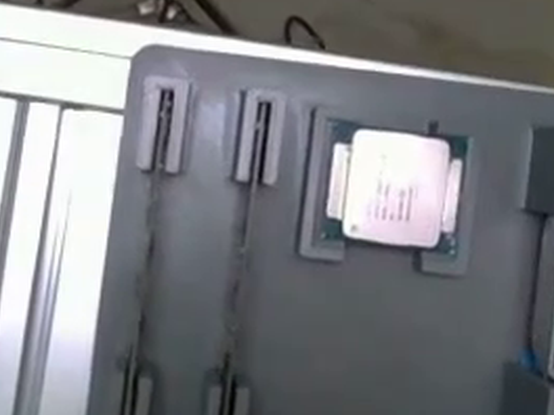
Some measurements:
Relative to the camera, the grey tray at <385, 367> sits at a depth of 34 centimeters.
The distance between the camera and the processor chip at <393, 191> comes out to 32 centimeters.
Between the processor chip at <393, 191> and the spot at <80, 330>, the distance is 13 centimeters.
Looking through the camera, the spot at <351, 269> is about 33 centimeters away.
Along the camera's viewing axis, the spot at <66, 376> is 33 centimeters out.
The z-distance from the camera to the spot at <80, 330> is 33 centimeters.
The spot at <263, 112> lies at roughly 30 centimeters from the camera.
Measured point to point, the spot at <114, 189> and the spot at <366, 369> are 12 centimeters apart.
